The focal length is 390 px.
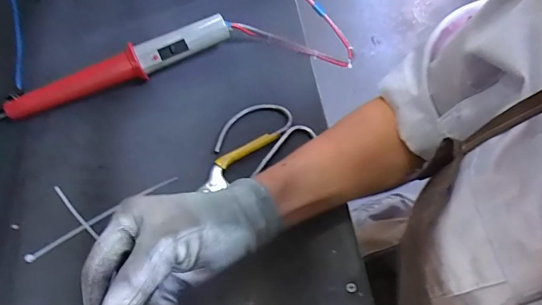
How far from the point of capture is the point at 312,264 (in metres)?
0.351

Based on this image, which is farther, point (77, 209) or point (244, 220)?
point (77, 209)

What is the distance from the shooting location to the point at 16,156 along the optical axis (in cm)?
41.5

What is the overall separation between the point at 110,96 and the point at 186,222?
0.878 feet

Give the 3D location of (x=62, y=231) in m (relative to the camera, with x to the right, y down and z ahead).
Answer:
(-0.197, 0.074, 0.368)

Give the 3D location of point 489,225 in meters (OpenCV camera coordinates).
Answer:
(0.102, 0.034, 0.182)

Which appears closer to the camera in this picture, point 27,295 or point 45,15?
point 27,295

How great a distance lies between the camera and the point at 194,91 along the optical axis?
17.85 inches

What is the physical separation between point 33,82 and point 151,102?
20.9cm

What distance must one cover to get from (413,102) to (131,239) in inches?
9.46

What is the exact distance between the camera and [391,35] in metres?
1.571

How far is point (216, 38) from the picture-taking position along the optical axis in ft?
1.485

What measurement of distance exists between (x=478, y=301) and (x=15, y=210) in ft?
1.324

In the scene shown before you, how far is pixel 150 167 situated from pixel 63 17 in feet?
0.919

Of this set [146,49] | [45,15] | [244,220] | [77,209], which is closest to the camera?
[244,220]

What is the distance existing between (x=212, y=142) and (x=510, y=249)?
0.299m

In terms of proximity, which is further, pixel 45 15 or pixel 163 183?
pixel 45 15

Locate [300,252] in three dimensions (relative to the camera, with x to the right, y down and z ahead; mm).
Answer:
(27, 91, 356)

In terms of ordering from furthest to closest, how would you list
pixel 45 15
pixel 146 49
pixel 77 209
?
pixel 45 15 → pixel 146 49 → pixel 77 209

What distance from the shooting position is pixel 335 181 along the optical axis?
0.322 metres

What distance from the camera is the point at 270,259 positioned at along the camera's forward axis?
0.353 m

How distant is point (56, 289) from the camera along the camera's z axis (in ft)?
1.131

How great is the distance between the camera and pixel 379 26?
1576 mm
